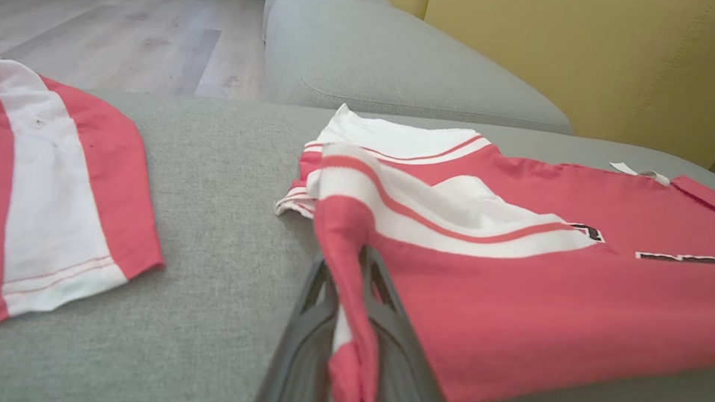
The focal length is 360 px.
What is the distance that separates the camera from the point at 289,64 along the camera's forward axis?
2.290 feet

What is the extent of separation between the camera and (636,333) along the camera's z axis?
0.148m

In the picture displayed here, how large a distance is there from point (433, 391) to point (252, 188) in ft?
0.637

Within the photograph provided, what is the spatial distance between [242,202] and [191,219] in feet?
0.104

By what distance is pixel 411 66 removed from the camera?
0.682m

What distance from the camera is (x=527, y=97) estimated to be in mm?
721

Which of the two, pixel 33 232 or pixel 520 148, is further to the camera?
pixel 520 148

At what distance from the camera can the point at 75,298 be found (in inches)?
5.64

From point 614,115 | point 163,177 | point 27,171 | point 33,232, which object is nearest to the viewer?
point 33,232

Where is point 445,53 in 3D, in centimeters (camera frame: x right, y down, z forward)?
(18.9, -31.8, 81.3)

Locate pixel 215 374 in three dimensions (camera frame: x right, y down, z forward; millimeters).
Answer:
(-56, 68, 136)

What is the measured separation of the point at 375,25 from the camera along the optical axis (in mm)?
939

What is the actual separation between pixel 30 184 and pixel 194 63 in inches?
62.34

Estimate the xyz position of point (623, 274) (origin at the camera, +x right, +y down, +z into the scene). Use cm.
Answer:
(13.8, 3.8, 18.6)

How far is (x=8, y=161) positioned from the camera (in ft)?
0.607

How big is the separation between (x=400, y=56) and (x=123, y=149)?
1.944ft

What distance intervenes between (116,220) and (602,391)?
250 millimetres

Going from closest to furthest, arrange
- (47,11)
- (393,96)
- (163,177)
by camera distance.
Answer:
1. (163,177)
2. (393,96)
3. (47,11)

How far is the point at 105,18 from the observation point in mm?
1882

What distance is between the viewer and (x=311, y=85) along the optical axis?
596 mm

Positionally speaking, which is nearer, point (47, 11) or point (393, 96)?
point (393, 96)

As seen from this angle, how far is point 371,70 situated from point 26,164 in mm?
534
